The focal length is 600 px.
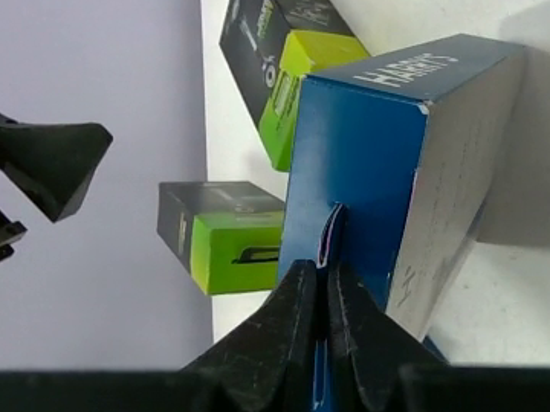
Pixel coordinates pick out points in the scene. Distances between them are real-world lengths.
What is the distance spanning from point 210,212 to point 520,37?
0.975 feet

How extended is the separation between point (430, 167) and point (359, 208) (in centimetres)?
2.1

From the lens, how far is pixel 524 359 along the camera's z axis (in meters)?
0.304

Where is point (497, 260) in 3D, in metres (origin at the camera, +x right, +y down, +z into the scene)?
(0.121, 0.030, 0.319)

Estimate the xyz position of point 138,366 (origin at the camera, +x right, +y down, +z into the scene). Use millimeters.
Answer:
(-173, 205, 787)

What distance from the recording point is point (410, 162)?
0.460 feet

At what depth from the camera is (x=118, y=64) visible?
807mm

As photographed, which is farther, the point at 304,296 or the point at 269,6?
the point at 269,6

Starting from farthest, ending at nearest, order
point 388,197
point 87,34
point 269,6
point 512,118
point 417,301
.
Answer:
1. point 87,34
2. point 269,6
3. point 512,118
4. point 417,301
5. point 388,197

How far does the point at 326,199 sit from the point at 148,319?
68.2cm

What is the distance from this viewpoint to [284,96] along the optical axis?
445mm

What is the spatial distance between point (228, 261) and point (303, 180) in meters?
0.329

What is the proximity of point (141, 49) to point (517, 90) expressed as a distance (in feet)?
2.057

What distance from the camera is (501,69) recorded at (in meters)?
0.230

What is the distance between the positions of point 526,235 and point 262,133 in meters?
0.241

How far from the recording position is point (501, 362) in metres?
0.318

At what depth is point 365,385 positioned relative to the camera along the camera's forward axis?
0.072 meters

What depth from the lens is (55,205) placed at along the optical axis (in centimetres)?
36.8

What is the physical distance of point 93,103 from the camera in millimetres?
793

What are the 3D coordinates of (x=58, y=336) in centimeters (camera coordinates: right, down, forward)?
(-26.0, 15.7, 75.2)

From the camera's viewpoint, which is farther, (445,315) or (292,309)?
(445,315)

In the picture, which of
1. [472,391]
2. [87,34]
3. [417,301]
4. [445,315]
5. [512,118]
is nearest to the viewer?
[472,391]

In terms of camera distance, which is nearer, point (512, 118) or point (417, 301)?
point (417, 301)
